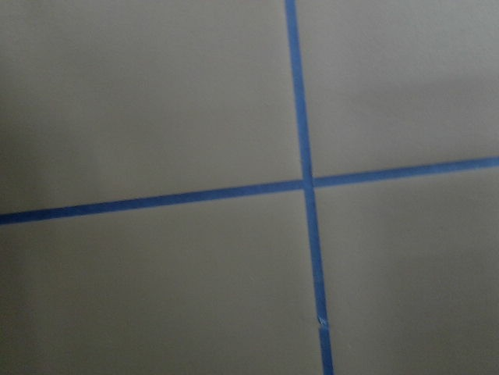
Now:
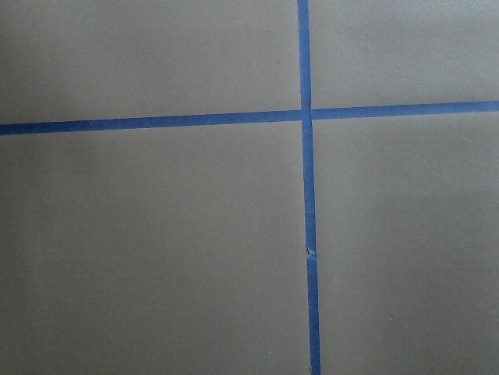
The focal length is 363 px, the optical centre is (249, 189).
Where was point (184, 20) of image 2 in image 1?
[179, 99]
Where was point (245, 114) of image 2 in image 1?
[247, 187]
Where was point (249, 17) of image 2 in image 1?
[244, 91]
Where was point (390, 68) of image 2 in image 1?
[389, 131]
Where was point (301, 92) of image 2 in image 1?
[301, 162]
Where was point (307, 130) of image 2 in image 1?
[310, 199]
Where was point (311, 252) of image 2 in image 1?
[323, 322]
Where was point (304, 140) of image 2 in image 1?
[307, 209]
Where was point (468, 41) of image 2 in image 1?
[465, 99]
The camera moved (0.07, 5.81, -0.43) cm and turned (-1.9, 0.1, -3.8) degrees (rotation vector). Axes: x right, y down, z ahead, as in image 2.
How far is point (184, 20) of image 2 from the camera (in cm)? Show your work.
Match in image 1: (179, 99)
Lens distortion: small
Without the rotation = (179, 99) rotated by (1.9, -0.1, 3.8) degrees = (184, 82)
Parallax in y = 82 - 20 = 62 px
Pixels from centre = 82 - 189 = -107 px
Depth = (focal length × move down - pixels from centre × move ahead) / parallax = (363 × 5.81 - (-107) × (-0.43)) / 62 = (2109.03 - 46.01) / 62 = 2063.02 / 62 = 33.3 cm
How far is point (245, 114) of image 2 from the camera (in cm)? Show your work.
Match in image 1: (247, 187)
Lens distortion: small
Without the rotation = (247, 187) rotated by (1.9, -0.1, 3.8) degrees = (247, 175)
Parallax in y = 175 - 114 = 61 px
Pixels from centre = 175 - 189 = -14 px
Depth = (focal length × move down - pixels from centre × move ahead) / parallax = (363 × 5.81 - (-14) × (-0.43)) / 61 = (2109.03 - 6.02) / 61 = 2103.01 / 61 = 34.5 cm
